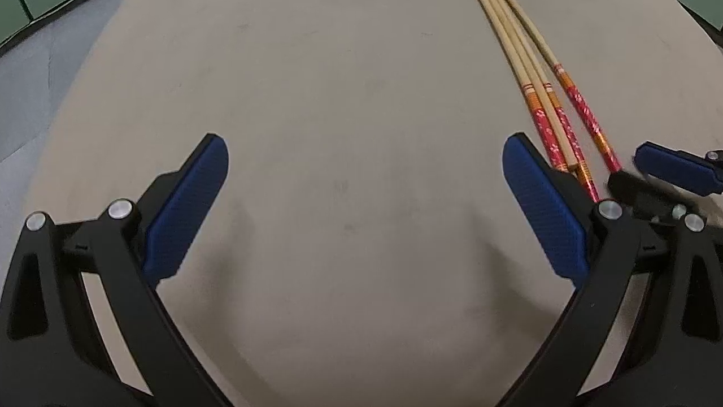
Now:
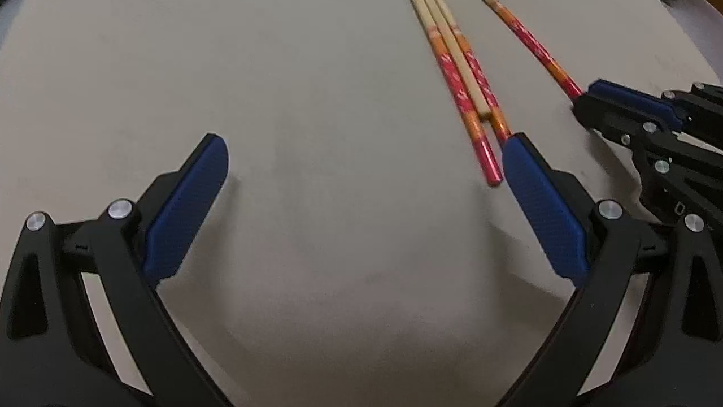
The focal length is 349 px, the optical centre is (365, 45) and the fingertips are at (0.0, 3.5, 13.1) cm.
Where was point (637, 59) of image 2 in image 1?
[696, 112]
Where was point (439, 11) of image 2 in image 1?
[533, 68]
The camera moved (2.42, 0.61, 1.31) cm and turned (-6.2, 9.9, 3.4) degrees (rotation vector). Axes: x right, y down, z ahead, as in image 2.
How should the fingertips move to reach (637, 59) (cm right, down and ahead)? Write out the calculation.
Same point in image 1: (696, 112)
Lens distortion: too large to triangulate
Depth ≈ 18.6 cm
Right of the camera ≈ 18.8 cm
Down from the camera ≈ 1.0 cm
From the fingertips = (right, down, depth) - fingertips = (18.8, 1.0, 18.6) - (0.0, 3.5, 13.1) = (18.8, -2.5, 5.5) cm
Would the fingertips close on that exact spot? no
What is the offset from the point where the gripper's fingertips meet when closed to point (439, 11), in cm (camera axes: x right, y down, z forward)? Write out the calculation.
Same point in image 1: (533, 68)
Lens distortion: too large to triangulate
Depth ≈ 19.1 cm
Right of the camera = (x - centre x) * depth / focal length = (439 - 365) * 19.1 / 349 = 4.0 cm
Down from the camera = (y - centre y) * depth / focal length = (11 - 45) * 19.1 / 349 = -1.9 cm
From the fingertips = (right, down, depth) - fingertips = (4.0, -1.9, 19.1) - (0.0, 3.5, 13.1) = (4.0, -5.4, 6.0) cm
Would the fingertips close on that exact spot? no
